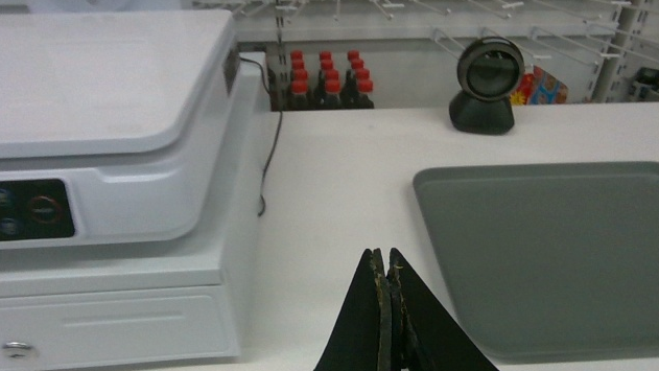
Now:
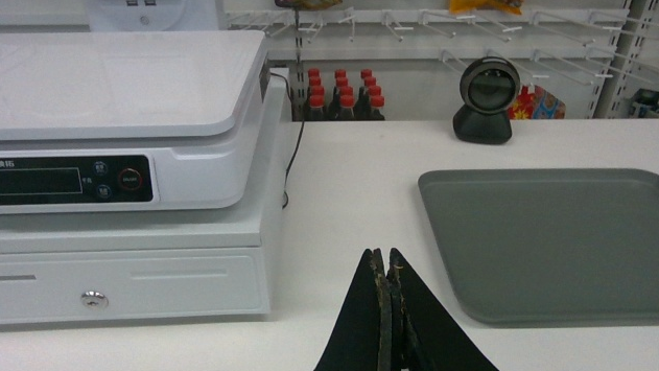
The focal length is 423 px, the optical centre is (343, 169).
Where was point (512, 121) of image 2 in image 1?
[513, 108]
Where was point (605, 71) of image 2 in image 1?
[605, 49]
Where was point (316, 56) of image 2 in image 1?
[299, 37]
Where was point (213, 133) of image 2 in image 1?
[151, 147]
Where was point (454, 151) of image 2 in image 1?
[452, 143]
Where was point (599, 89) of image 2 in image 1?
[599, 68]
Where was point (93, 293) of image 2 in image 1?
[17, 344]
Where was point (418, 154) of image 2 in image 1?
[411, 147]
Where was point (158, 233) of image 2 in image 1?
[90, 273]
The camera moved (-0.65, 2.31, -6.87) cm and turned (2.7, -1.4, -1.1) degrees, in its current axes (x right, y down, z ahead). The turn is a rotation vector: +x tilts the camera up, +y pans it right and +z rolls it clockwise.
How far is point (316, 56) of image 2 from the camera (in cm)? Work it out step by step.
Same point in image 1: (299, 37)
Lens distortion: small
Corrected for the turn = (299, 37) rotated by (-2.7, 1.4, 1.1) degrees = (312, 58)
Shift in x = 312 - 316 = -4 px, too small to triangulate
Estimated depth ≈ 113.9 cm
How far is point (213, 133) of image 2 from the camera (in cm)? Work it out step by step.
Same point in image 1: (151, 147)
Lens distortion: small
Corrected for the turn = (151, 147) rotated by (-2.7, 1.4, 1.1) degrees = (164, 164)
Shift in x = 164 - 213 = -49 px
Pixels from centre = 164 - 343 = -179 px
Depth = (focal length · move right - pixels from centre · move ahead) / shift = (423 · (-0.65) - (-179) · (-6.87)) / (-49) = (-274.95 - 1229.73) / (-49) = -1504.68 / (-49) = 30.7 cm
